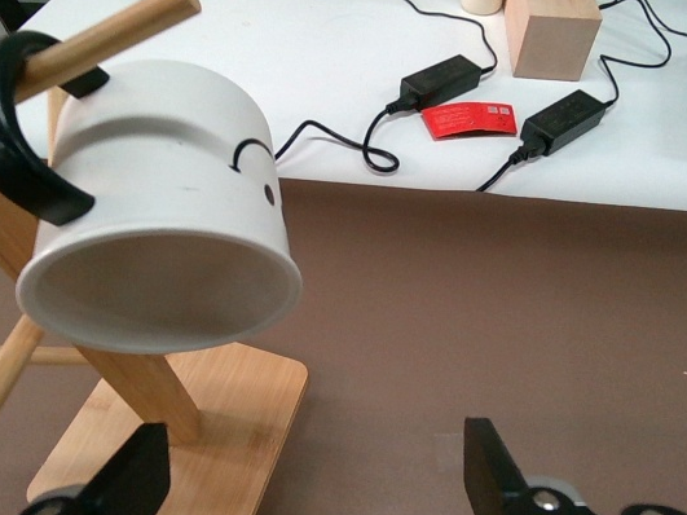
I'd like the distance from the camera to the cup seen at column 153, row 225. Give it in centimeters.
about 14.6 centimeters
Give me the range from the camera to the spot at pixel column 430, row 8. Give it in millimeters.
about 825 millimeters
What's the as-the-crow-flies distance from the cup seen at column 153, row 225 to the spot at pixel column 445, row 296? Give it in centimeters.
about 36.1 centimeters
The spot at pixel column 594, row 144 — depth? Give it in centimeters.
about 61.2 centimeters
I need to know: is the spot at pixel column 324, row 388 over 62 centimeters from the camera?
no
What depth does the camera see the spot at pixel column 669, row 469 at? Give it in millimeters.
about 374 millimeters
